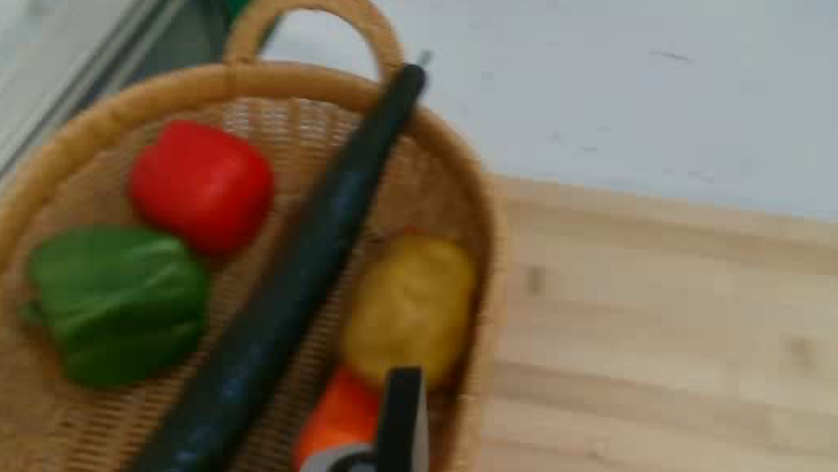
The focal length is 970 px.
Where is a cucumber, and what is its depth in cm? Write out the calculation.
Pixel: (244, 379)
Opposite edges: (225, 329), (286, 371)
Size in pixels = √((286 - 225)² + (371 - 329)²) = 74 px
True size ≈ 3.7 cm
Depth = focal length · true size / size in pixels = 970 · 3.7 / 74 = 48.5 cm
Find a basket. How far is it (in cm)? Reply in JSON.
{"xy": [4, 466], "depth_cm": 47.2}
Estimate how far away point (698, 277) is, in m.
0.595
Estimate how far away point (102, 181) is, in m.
0.552
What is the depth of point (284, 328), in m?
0.488
